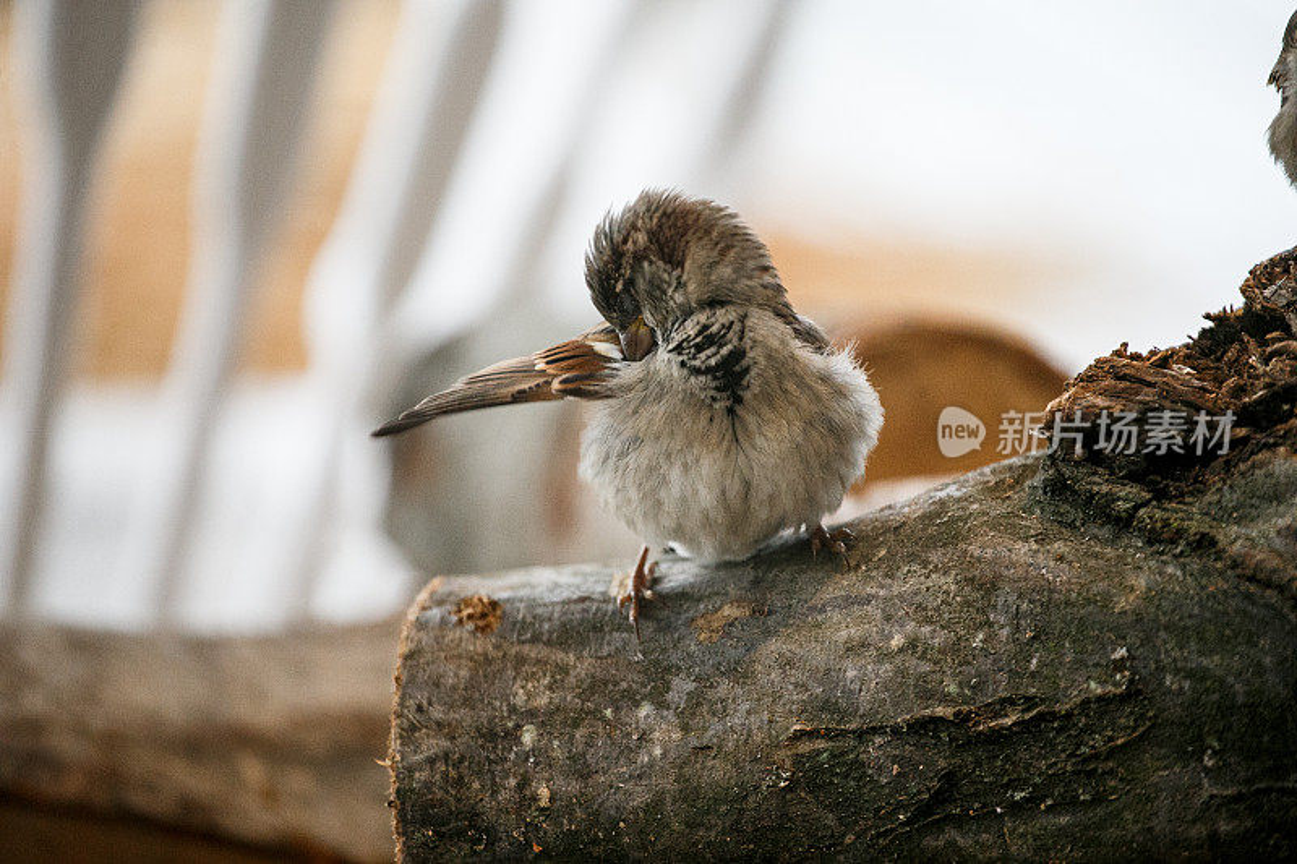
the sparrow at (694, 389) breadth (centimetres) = 6.6
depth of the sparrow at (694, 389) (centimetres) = 22.9
